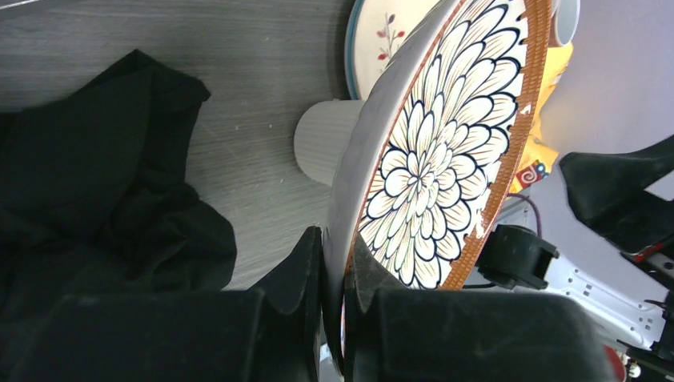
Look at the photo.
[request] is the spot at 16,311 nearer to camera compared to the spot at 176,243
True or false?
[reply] true
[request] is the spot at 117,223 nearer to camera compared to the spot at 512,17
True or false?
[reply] false
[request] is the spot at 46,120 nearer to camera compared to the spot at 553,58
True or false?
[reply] true
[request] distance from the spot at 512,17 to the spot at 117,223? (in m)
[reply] Somewhere around 0.26 m.
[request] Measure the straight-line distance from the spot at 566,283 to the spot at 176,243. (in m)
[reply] My estimate is 0.50 m.
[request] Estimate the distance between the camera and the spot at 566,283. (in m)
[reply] Roughly 0.47 m from the viewpoint.
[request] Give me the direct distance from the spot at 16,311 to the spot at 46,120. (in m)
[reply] I'd say 0.10 m.
